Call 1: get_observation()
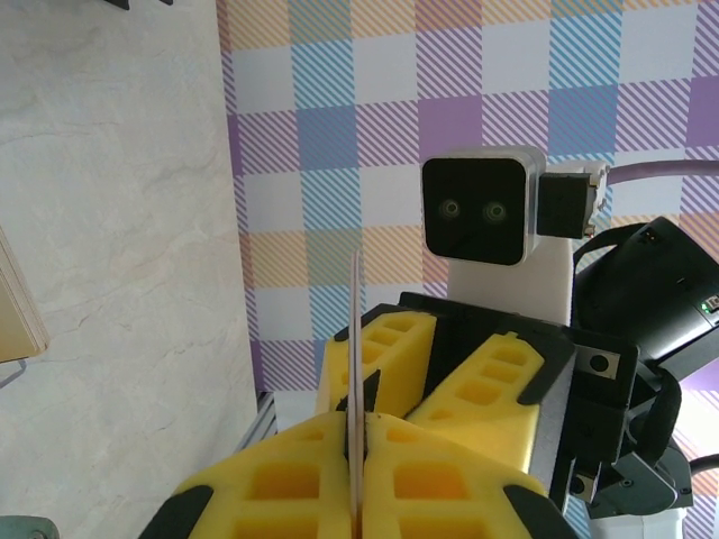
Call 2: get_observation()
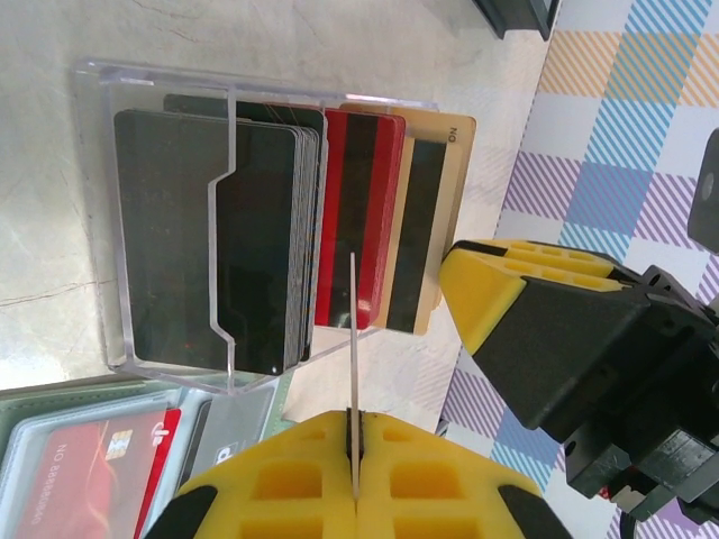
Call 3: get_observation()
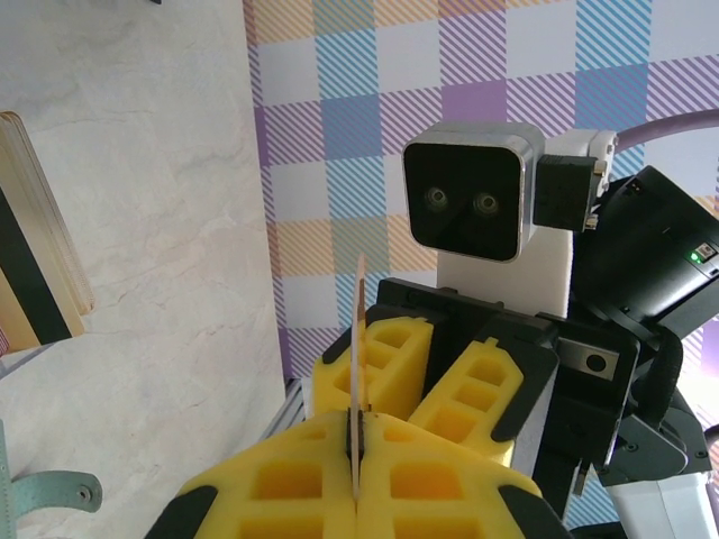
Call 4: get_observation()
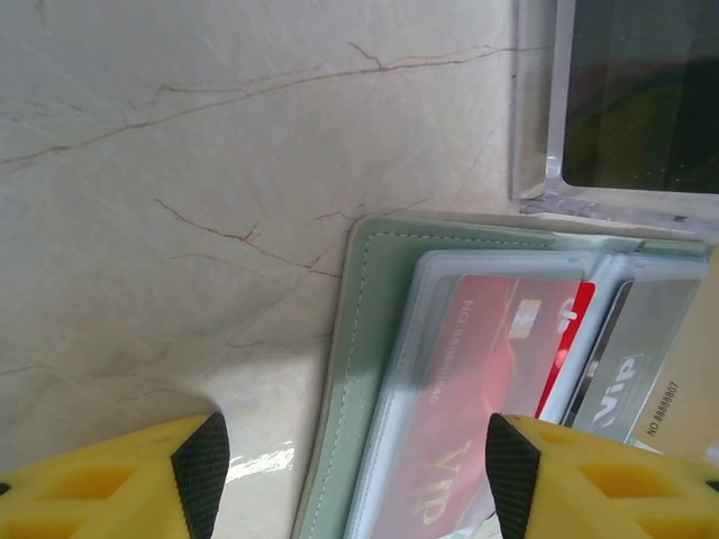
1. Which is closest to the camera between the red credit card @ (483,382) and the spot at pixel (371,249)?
spot at pixel (371,249)
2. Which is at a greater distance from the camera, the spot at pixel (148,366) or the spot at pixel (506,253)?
spot at pixel (506,253)
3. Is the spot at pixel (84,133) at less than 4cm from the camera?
no
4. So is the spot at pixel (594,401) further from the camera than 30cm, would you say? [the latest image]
no
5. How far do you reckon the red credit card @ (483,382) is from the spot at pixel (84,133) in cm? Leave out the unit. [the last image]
10.1
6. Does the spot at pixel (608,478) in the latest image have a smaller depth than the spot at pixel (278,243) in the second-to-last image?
yes
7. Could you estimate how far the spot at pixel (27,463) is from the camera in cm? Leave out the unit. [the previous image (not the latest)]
25.2
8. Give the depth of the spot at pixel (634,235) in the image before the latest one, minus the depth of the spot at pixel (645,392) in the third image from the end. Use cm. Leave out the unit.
4.7
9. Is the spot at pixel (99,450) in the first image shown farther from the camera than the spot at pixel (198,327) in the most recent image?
yes
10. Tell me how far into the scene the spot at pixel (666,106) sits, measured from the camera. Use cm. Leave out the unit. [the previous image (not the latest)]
57.8
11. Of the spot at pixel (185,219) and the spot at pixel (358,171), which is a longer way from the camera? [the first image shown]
spot at pixel (358,171)
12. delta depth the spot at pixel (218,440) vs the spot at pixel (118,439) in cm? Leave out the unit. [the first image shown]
17.9
